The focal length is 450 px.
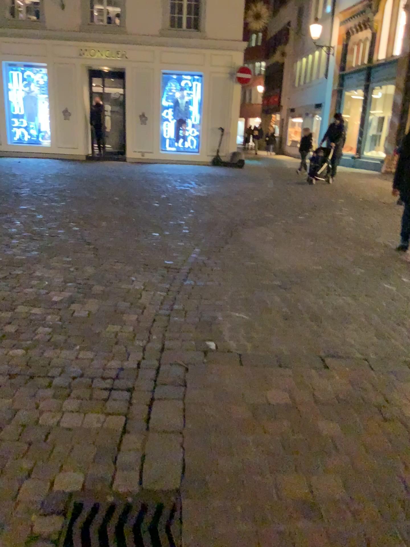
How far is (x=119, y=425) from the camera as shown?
199 cm

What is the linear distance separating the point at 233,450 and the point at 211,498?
26 cm

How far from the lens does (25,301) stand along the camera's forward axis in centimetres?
324

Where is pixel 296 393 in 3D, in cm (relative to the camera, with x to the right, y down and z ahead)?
(46, 63, 227)

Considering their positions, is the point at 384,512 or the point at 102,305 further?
the point at 102,305

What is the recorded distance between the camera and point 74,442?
1869 mm

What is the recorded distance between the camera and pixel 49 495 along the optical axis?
1601 mm

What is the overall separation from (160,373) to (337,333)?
4.03 ft

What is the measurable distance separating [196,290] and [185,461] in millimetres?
1944

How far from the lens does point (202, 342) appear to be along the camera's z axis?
2793 mm

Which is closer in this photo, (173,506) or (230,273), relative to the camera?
(173,506)

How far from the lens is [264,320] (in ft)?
10.2

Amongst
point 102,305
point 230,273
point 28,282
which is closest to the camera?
point 102,305

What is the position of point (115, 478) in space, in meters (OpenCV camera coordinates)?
(-0.33, 0.79, 1.70)

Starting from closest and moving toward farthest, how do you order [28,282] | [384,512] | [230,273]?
[384,512], [28,282], [230,273]

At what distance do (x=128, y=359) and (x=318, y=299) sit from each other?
64.9 inches

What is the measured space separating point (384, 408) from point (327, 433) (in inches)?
15.1

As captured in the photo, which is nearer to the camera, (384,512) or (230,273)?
(384,512)

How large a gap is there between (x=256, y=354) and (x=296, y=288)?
123 centimetres

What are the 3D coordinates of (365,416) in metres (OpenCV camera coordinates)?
(0.75, 0.69, 2.09)

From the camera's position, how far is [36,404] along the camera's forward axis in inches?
82.8

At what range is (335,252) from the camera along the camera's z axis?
4805 mm

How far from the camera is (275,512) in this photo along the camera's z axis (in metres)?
1.56
